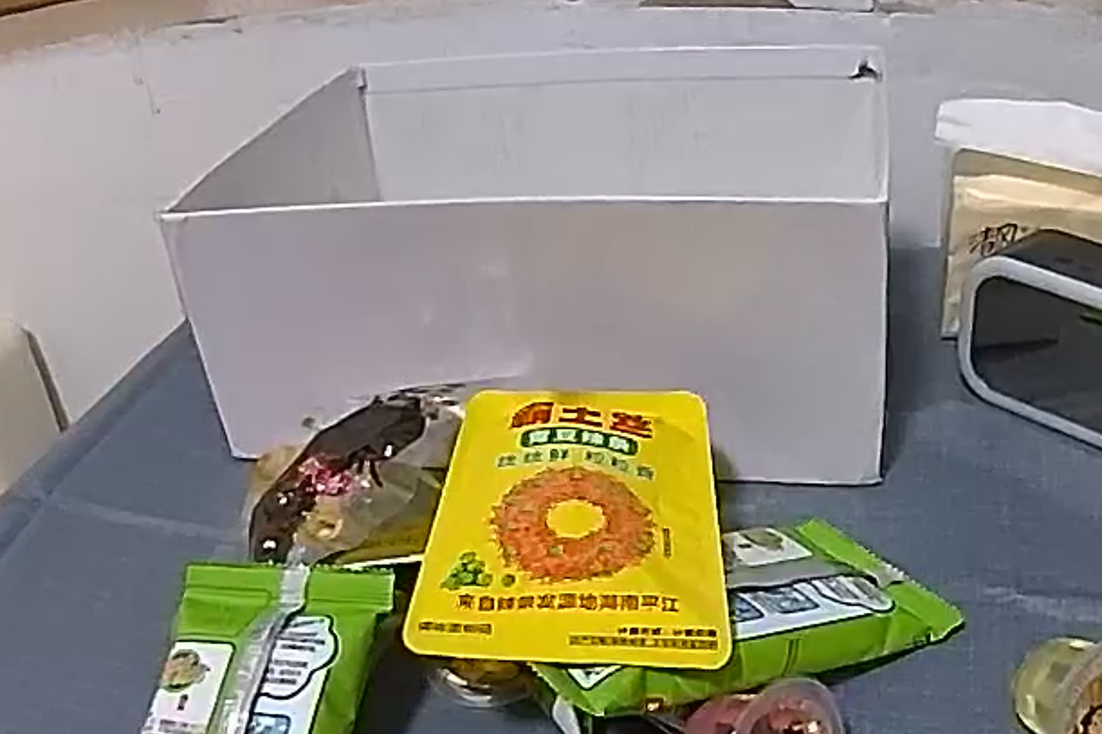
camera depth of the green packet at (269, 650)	30.8 cm
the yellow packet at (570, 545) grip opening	8.4 cm
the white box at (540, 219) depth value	37.7 cm
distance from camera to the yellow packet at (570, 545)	31.5 cm
